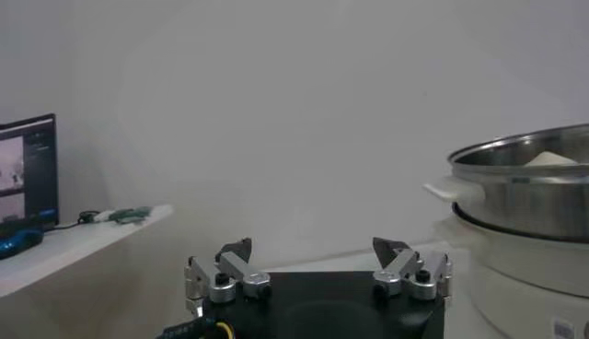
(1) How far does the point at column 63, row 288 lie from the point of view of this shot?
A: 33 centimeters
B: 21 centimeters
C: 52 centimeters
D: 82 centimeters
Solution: D
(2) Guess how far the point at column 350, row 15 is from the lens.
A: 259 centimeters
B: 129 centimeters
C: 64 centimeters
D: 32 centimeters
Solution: C
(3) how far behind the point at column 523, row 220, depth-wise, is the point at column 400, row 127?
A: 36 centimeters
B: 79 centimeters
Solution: A
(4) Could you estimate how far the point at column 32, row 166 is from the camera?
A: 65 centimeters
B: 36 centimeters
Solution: A
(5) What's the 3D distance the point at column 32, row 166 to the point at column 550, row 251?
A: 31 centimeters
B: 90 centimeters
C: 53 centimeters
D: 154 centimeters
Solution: B
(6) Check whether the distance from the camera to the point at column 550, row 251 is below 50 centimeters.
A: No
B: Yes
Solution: B
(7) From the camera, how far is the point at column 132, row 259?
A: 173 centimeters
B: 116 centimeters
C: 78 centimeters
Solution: C
